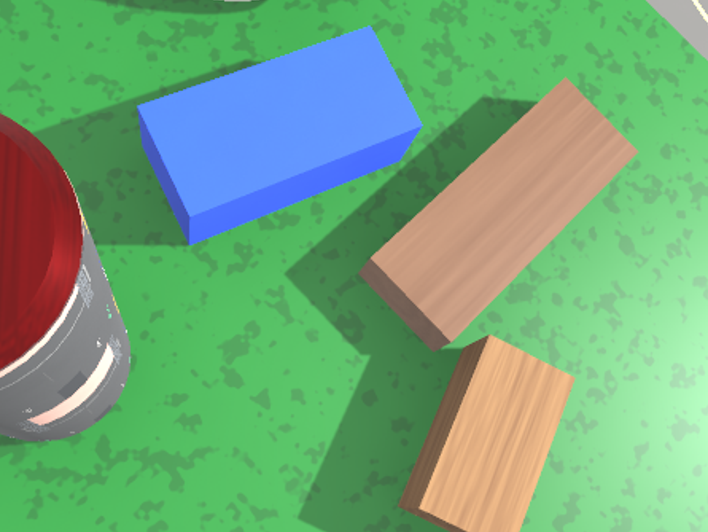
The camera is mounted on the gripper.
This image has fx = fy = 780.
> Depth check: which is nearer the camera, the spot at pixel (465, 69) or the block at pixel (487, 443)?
the block at pixel (487, 443)
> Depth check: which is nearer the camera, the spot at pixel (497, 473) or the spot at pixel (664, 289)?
the spot at pixel (497, 473)
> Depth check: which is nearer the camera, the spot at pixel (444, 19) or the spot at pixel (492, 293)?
the spot at pixel (492, 293)
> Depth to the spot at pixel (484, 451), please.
24.8 centimeters
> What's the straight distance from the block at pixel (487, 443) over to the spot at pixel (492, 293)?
5.2 centimeters
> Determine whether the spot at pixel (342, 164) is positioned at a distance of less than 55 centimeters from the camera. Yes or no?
yes
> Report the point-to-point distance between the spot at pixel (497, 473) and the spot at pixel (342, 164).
11.5 centimeters
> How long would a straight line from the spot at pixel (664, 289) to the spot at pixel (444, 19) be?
13.9 centimeters
